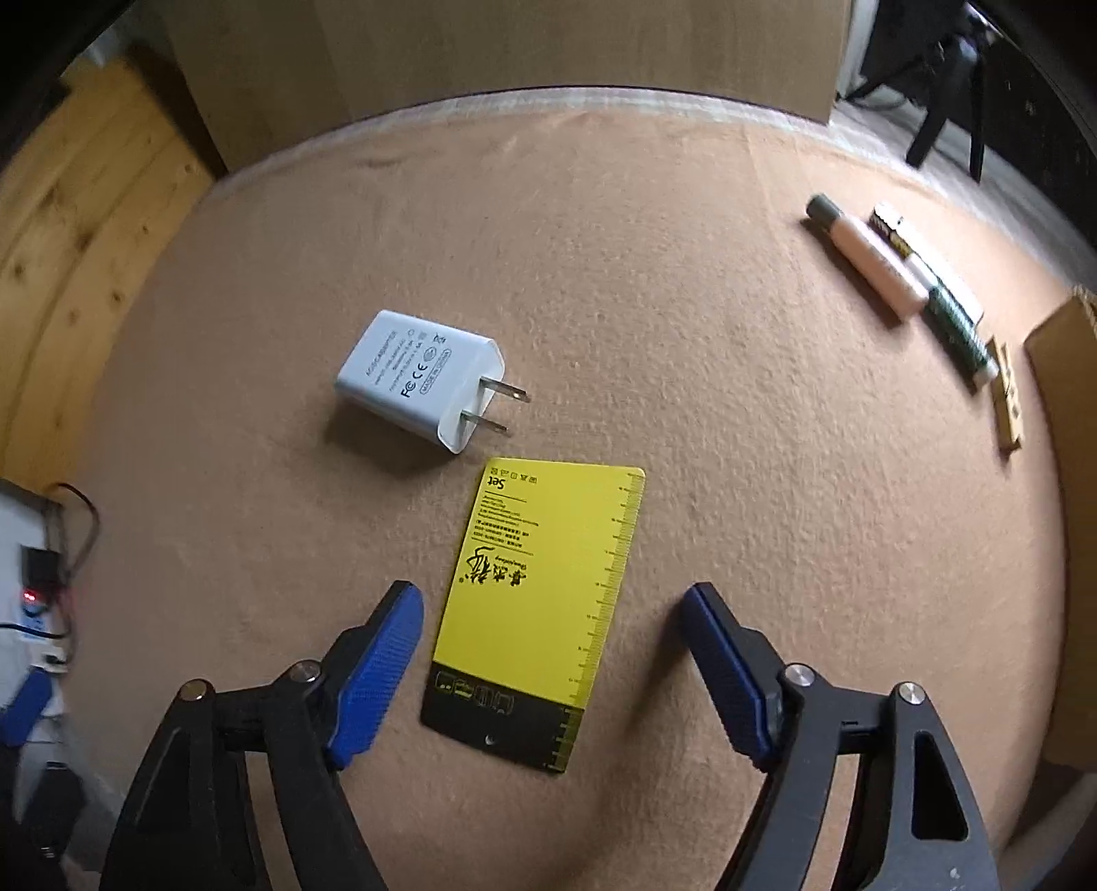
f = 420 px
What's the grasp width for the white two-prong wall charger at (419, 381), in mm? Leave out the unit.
35
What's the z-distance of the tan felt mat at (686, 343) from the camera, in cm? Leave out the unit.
13.7
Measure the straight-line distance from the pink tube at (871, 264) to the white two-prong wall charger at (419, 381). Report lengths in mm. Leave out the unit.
187
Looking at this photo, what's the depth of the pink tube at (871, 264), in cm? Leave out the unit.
12.5
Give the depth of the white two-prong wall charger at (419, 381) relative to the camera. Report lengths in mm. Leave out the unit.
119
